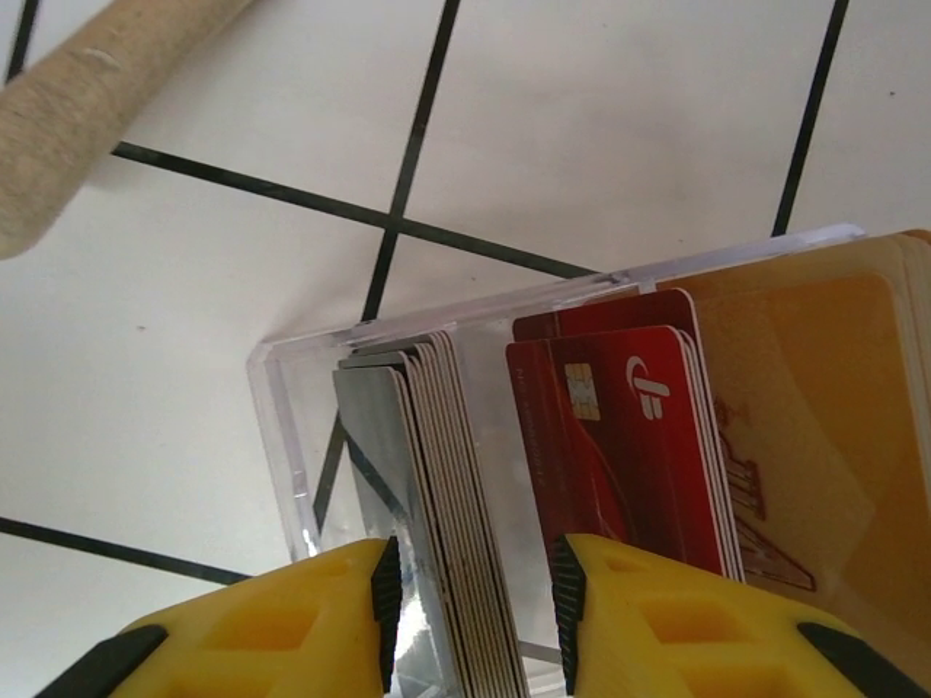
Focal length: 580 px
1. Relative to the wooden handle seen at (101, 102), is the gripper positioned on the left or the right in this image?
Right
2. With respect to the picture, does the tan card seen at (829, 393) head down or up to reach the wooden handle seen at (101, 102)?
Up
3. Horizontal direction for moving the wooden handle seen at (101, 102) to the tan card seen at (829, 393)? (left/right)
Right
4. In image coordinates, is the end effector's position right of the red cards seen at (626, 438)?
No
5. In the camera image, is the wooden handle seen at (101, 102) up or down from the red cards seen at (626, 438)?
Up
